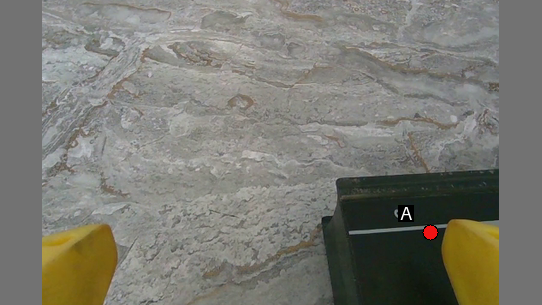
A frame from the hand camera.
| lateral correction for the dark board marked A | right |
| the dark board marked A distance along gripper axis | 1.4 cm |
